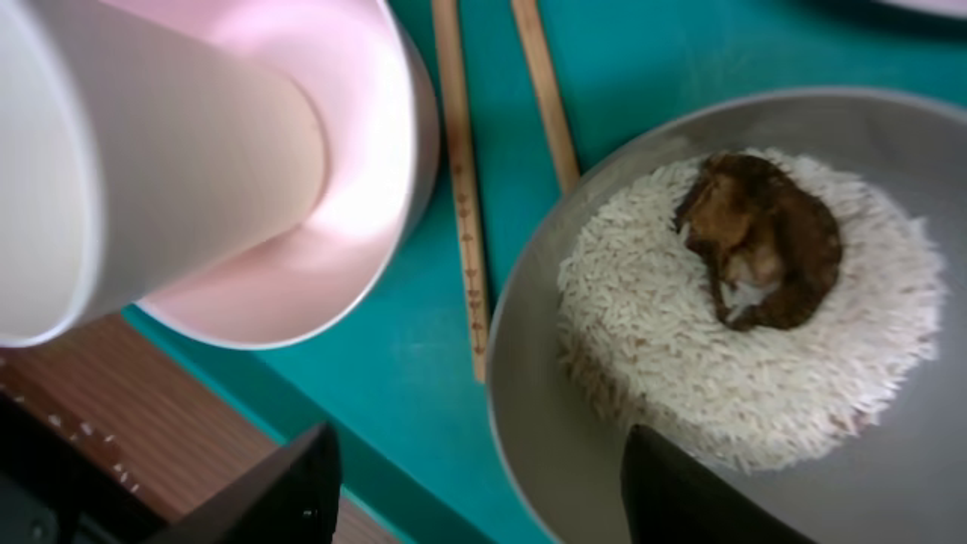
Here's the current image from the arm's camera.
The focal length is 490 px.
to get centred horizontally in the frame, the grey bowl at 881,493 needs to go left.
Toward the grey bowl at 881,493, the pink bowl at 274,295 needs a camera-frame move of 18.1 centimeters right, 5.6 centimeters down and 1.8 centimeters back.
